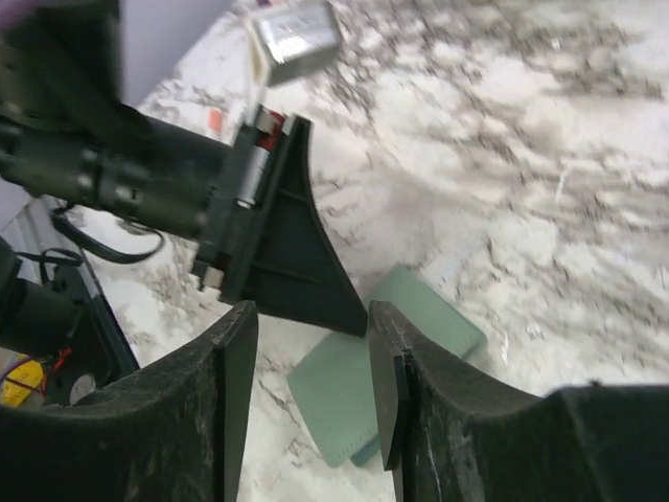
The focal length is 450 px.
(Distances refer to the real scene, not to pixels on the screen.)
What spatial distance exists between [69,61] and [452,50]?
0.299 m

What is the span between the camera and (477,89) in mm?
342

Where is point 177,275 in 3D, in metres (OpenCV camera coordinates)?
(-0.142, 0.022, 0.409)

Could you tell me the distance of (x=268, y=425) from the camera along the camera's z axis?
29.5cm

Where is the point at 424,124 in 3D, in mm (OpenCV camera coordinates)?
(70, -97, 351)

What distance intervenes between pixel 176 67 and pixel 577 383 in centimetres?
60.3

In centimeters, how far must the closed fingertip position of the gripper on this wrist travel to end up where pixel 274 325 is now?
18.8

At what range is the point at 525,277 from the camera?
0.853ft

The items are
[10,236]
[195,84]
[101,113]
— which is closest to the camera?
[101,113]

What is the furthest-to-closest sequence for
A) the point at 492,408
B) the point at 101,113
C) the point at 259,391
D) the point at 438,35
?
the point at 438,35 > the point at 259,391 > the point at 101,113 > the point at 492,408

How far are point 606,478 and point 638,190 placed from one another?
27.1 centimetres

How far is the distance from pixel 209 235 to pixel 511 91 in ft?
0.795

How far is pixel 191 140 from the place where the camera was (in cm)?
23.0

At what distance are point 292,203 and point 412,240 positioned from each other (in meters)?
0.105

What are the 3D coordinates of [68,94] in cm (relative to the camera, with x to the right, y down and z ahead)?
(-10.7, -6.3, 18.0)

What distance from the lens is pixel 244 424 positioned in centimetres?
13.0

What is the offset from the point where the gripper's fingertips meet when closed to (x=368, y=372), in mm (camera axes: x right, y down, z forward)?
(27, 52, 116)

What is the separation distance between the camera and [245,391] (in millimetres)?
131

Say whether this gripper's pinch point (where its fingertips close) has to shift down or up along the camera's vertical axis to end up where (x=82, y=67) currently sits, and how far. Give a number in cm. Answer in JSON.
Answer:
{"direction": "up", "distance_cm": 9.1}

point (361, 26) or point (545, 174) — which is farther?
point (361, 26)

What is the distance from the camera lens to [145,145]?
0.718ft

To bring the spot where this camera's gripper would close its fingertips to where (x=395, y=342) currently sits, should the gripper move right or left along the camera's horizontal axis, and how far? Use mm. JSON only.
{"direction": "right", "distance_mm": 21}

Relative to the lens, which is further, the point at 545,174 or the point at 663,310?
the point at 545,174

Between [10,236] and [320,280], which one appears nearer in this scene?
[320,280]

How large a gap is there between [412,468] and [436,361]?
2.1 centimetres

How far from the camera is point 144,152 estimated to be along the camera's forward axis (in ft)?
0.717

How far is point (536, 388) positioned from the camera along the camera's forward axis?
23.1 centimetres
